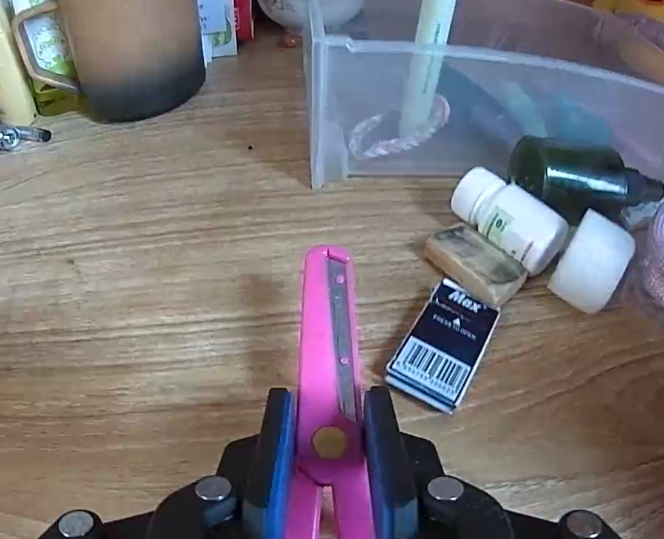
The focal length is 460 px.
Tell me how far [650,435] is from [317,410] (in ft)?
0.435

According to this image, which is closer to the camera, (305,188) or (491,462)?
(491,462)

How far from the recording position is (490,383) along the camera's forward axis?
0.153 m

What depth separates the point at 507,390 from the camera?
0.152 m

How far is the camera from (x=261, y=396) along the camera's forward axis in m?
0.148

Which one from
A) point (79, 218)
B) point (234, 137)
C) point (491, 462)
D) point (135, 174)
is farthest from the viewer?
point (234, 137)

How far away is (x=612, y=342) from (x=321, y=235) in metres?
0.136

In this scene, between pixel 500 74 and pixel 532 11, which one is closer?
pixel 500 74

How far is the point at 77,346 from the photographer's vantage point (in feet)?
0.515

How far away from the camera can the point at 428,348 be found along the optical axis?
154 mm

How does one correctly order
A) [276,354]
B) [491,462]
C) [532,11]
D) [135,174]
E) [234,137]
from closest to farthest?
[491,462] < [276,354] < [135,174] < [234,137] < [532,11]

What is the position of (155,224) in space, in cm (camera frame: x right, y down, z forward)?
(-8.3, -2.2, 20.2)

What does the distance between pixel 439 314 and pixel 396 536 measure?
0.104 meters

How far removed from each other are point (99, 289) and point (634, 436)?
225mm

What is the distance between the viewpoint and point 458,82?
0.595ft

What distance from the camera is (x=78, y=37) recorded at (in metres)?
0.212

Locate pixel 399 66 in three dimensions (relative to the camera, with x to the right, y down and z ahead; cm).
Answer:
(2.8, -8.4, 17.4)

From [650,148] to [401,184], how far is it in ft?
0.505

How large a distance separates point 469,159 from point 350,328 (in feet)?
0.427

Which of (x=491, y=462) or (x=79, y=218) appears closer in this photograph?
(x=491, y=462)

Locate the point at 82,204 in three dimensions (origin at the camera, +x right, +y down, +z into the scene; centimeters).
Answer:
(-13.0, -3.5, 21.1)

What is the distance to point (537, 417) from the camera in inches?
5.67

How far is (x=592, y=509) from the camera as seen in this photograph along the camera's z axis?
12.0cm
